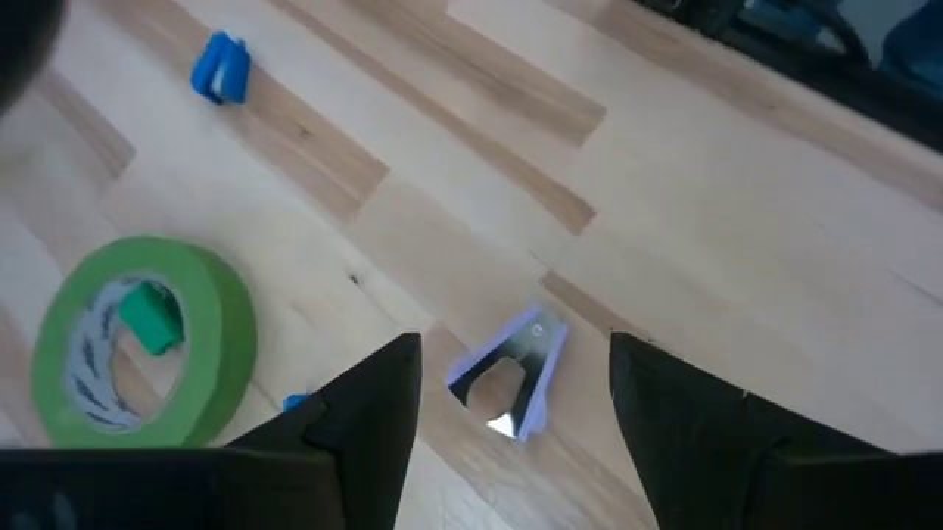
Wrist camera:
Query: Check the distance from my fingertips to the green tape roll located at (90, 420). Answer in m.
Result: 0.251
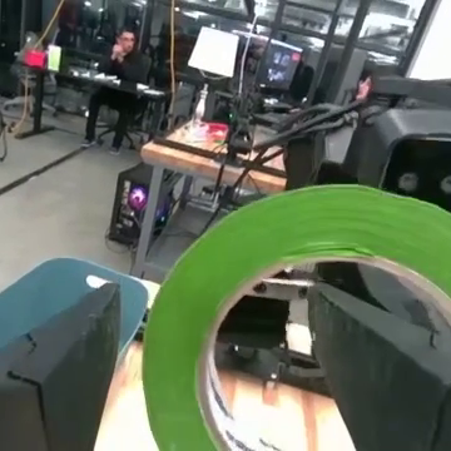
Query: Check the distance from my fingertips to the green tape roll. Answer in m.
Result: 0.042
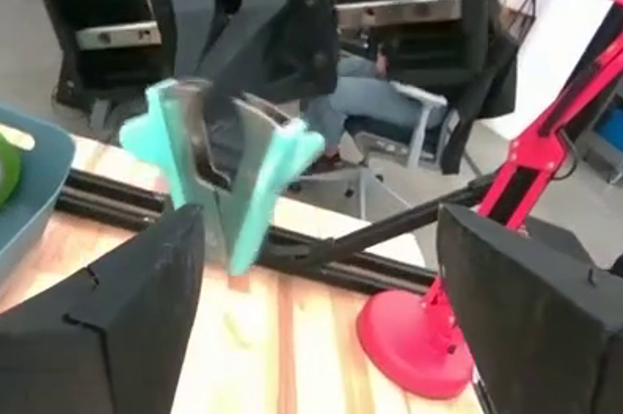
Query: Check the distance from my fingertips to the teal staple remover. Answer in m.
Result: 0.059
